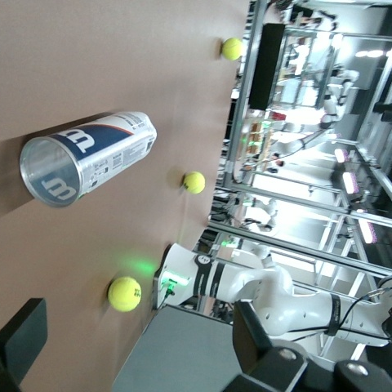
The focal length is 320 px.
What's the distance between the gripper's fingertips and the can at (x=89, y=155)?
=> Roughly 215 millimetres
